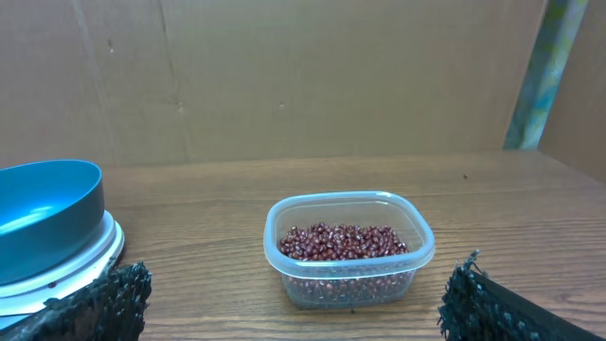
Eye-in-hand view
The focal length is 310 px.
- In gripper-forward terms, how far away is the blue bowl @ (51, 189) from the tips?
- 10.4 in.
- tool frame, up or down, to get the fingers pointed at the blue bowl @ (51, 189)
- Down.
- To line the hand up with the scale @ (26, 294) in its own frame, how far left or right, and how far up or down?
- 10.4 in to the left, 6.2 in down.
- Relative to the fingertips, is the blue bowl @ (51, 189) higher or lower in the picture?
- Higher.
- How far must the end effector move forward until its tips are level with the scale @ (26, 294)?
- 5.6 in.
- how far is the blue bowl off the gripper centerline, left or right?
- 12.4 in to the left.
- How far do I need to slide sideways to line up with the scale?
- 10.4 in to the left.
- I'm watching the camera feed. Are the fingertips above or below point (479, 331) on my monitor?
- Above.
